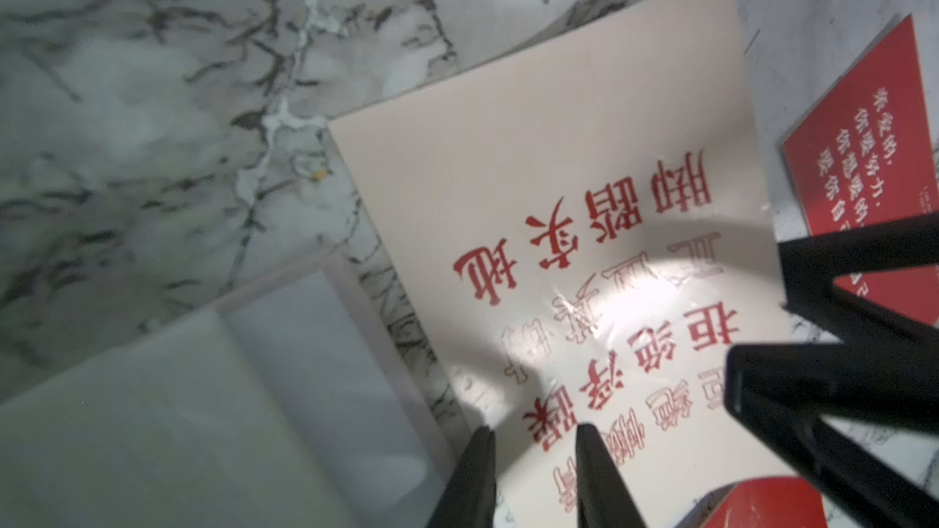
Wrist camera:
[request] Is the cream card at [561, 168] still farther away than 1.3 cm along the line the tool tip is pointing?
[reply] Yes.
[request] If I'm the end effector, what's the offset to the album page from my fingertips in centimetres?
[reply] 6.0 cm to the left, 3.7 cm up and 2.1 cm back.
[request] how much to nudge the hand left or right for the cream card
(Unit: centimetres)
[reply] 0.8 cm to the right.
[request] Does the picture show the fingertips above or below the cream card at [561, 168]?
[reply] Below.
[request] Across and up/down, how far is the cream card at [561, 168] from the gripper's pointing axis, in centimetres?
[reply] 0.8 cm to the right and 5.7 cm up.
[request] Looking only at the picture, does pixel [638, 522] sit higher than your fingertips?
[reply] No.
